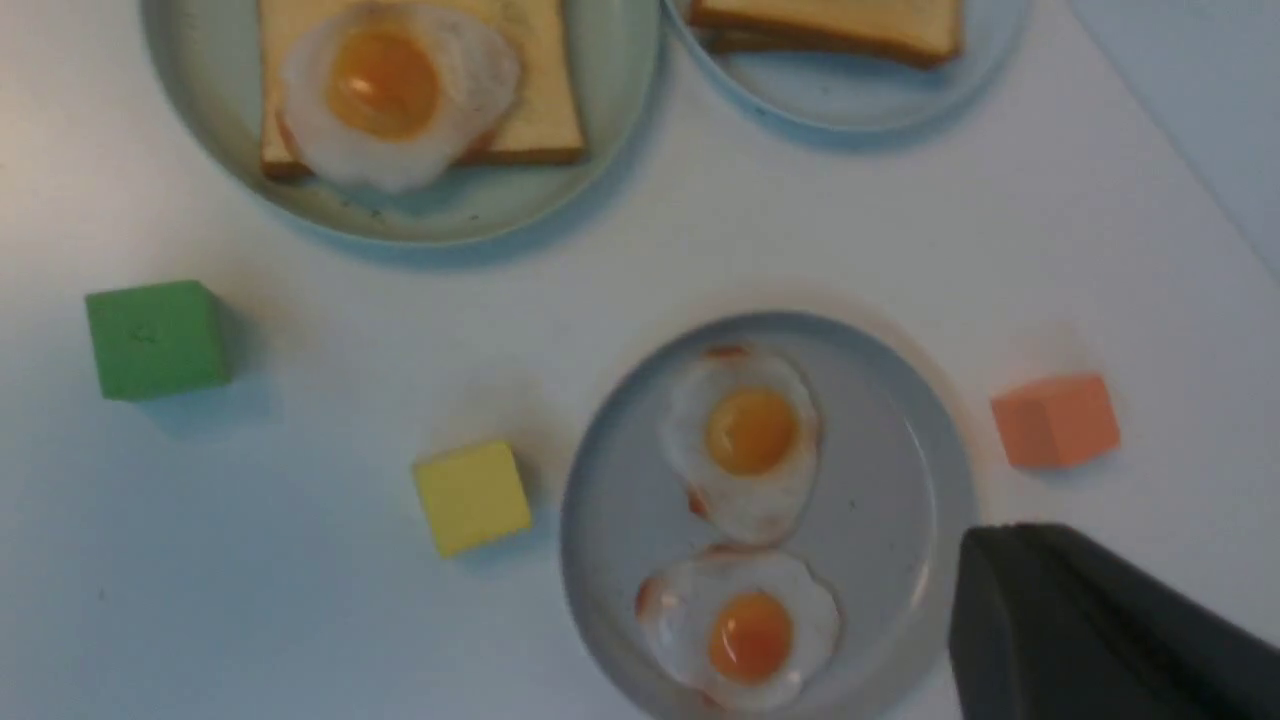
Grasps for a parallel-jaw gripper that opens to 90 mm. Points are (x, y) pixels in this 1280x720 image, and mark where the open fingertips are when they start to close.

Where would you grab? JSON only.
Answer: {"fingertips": [[391, 515], [537, 467]]}

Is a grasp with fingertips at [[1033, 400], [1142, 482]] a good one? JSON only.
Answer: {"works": false, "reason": "finger_hits_object"}

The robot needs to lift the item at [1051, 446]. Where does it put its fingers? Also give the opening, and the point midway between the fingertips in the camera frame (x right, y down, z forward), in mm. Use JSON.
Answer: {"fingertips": [[1004, 357], [1049, 492]], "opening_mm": 67, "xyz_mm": [171, 23, 424]}

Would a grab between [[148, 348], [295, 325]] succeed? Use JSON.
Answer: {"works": false, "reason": "finger_hits_object"}

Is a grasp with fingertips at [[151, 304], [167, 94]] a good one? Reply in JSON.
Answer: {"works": false, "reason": "finger_hits_object"}

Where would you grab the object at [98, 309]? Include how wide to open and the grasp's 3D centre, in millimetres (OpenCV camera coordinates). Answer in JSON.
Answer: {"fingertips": [[76, 357], [261, 333]], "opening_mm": 58, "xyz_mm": [-169, -11, 316]}

